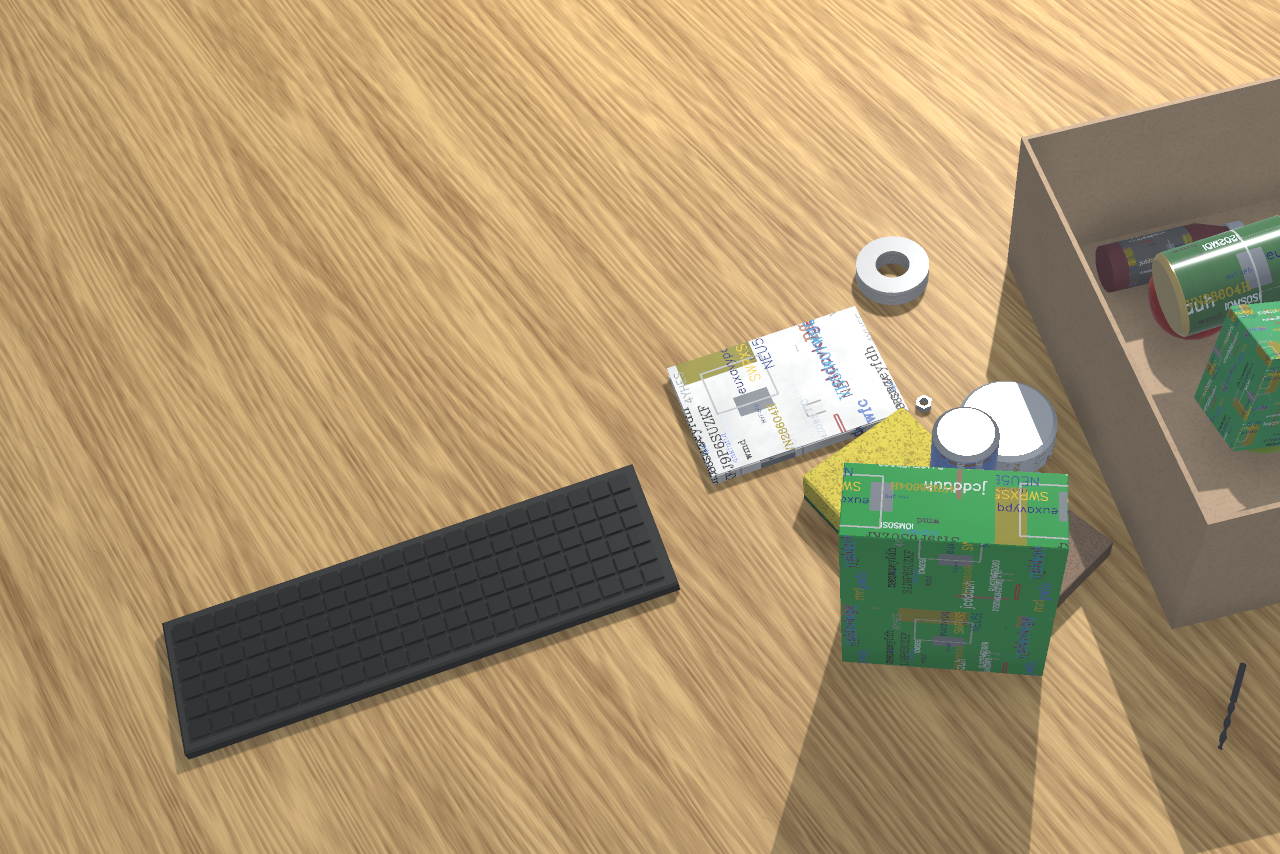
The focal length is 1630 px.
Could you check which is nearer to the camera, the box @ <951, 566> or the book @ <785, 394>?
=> Measured from the camera, the closer of the box @ <951, 566> and the book @ <785, 394> is the box.
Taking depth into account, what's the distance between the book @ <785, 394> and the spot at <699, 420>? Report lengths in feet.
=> A straight line from the book @ <785, 394> to the spot at <699, 420> would be 0.3 ft long.
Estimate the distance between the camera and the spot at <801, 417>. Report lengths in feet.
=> From the lens, the spot at <801, 417> is about 4.8 ft away.
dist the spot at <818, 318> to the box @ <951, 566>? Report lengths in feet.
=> In the real scene, the spot at <818, 318> and the box @ <951, 566> are separated by 1.3 ft, point to point.
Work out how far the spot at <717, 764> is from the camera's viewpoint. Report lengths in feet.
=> The estimated depth of the spot at <717, 764> from the camera is 4.3 ft.
